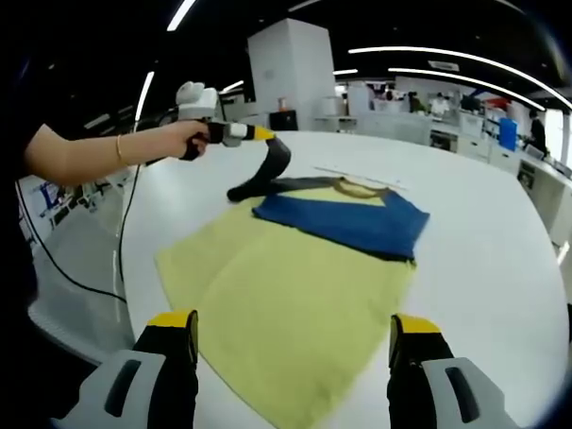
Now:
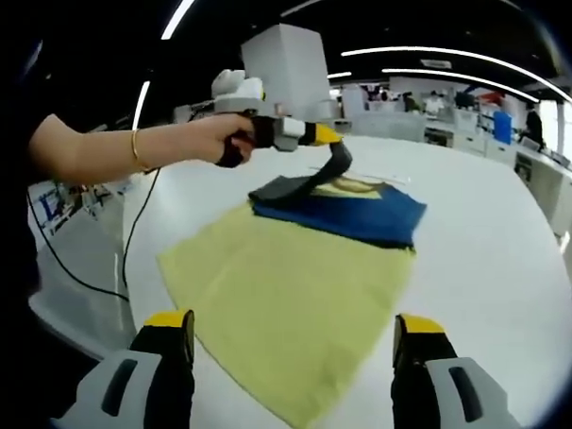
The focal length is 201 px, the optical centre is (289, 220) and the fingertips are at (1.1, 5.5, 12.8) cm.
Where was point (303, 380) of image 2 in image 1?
[298, 391]
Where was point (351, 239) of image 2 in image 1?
[352, 249]
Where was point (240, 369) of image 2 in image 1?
[236, 377]
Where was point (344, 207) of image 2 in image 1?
[345, 213]
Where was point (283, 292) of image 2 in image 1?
[281, 301]
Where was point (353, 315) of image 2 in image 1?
[350, 328]
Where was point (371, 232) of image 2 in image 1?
[372, 243]
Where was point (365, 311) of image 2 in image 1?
[362, 324]
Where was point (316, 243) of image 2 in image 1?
[316, 250]
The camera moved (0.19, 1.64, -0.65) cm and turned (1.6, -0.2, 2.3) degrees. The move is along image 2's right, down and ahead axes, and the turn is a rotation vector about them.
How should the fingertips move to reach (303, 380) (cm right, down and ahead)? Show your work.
In image 1: (298, 391)
Lens distortion: too large to triangulate
Depth by eye ≈ 12.6 cm
Right of the camera ≈ 1.2 cm
Down from the camera ≈ 13.1 cm
From the fingertips = (right, down, depth) − fingertips = (1.2, 13.1, 12.6) − (1.1, 5.5, 12.8) = (0.1, 7.6, -0.2) cm
Between the fingers? no
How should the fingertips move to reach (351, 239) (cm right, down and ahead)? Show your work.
In image 1: (352, 249)
Lens distortion: small
Without the rotation = (352, 249) rotated by (-1.6, 0.2, -2.3) degrees = (354, 252)
Disparity in y = 252 − 239 = 13 px
Pixels from centre = 252 − 220 = 32 px
Depth = (focal length × move down − pixels from centre × move ahead) ÷ disparity = (201 × 1.64 − 32 × (-0.65)) ÷ 13 = (329.64 − (-20.8)) ÷ 13 = 350.44 ÷ 13 = 27.0 cm
Right of the camera ≈ 8.6 cm
Down from the camera ≈ 2.6 cm
From the fingertips = (right, down, depth) − fingertips = (8.6, 2.6, 27.0) − (1.1, 5.5, 12.8) = (7.5, -2.9, 14.2) cm
Between the fingers? no
